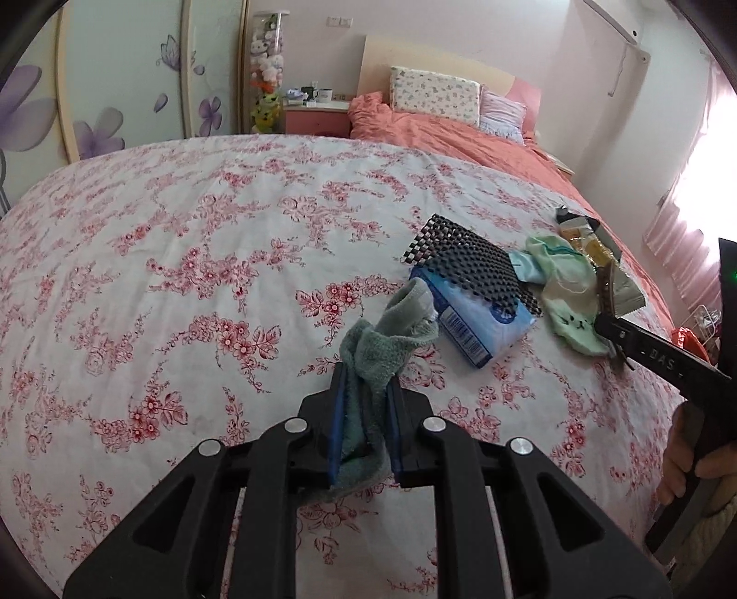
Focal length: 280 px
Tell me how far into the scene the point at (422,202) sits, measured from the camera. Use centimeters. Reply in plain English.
Along the camera's viewing axis, the point at (422,202) is 26cm out.
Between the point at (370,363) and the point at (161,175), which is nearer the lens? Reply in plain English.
Comparing the point at (161,175) and the point at (370,363), the smaller distance from the camera belongs to the point at (370,363).
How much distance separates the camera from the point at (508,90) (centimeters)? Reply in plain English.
The estimated depth of the point at (508,90) from the camera is 159cm.
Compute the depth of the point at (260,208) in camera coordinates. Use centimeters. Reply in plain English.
The point at (260,208) lies at roughly 22cm from the camera.
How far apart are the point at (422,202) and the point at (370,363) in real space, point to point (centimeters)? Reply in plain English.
The distance separating the point at (422,202) and the point at (370,363) is roughly 20cm.
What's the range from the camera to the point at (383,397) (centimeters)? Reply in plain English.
Measured from the camera, the point at (383,397) is 10cm away.
